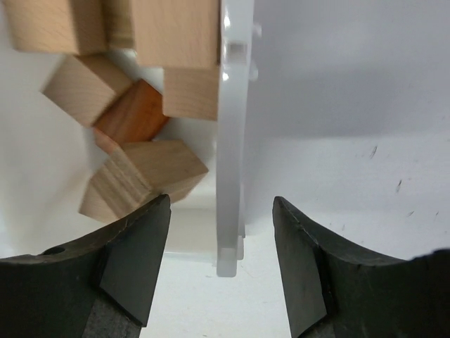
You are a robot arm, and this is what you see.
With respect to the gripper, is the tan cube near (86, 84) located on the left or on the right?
left
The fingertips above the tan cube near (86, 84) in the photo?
no
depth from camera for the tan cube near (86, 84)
approx. 5.9 inches
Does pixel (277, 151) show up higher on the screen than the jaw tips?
yes
